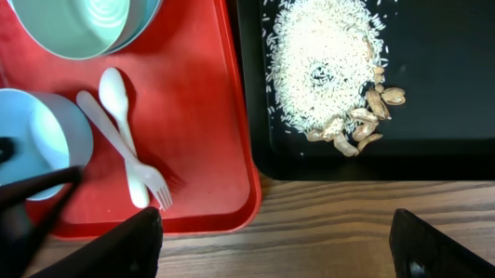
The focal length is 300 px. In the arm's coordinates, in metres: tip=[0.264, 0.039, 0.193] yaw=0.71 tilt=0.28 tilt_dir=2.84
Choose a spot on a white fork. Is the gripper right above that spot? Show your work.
White fork: pixel (151, 177)
Where the gripper would land: (307, 109)
Gap right in the image ≈ -0.166 m
Gap up in the image ≈ -0.080 m
Image right, in the arm's axes = (cos(yaw), sin(yaw)) = (cos(0.71), sin(0.71)) = (0.758, 0.652)
Image up, in the arm's axes = (-sin(yaw), cos(yaw)) = (-0.652, 0.758)
Move = gap right × image right + gap up × image up = -0.166 × (0.758, 0.652) + (-0.080) × (-0.652, 0.758) = (-0.074, -0.169) m
Target = tip + move = (0.264, 0.039) + (-0.074, -0.169) = (0.190, -0.130) m
Length of the move = √((-0.074)² + (-0.169)²) = 0.184 m
Lined up (within 0.02 m)? 0.184 ≥ 0.02, so no
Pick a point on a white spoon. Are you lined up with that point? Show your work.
White spoon: pixel (112, 87)
Where the gripper would land: (307, 109)
Gap right in the image ≈ -0.204 m
Gap up in the image ≈ 0.016 m
Image right, in the arm's axes = (cos(yaw), sin(yaw)) = (cos(0.71), sin(0.71)) = (0.758, 0.652)
Image up, in the arm's axes = (-sin(yaw), cos(yaw)) = (-0.652, 0.758)
Move = gap right × image right + gap up × image up = -0.204 × (0.758, 0.652) + 0.016 × (-0.652, 0.758) = (-0.165, -0.121) m
Target = tip + move = (0.264, 0.039) + (-0.165, -0.121) = (0.099, -0.082) m
Length of the move = √((-0.165)² + (-0.121)²) = 0.205 m
Lined up (within 0.02 m)? 0.205 ≥ 0.02, so no
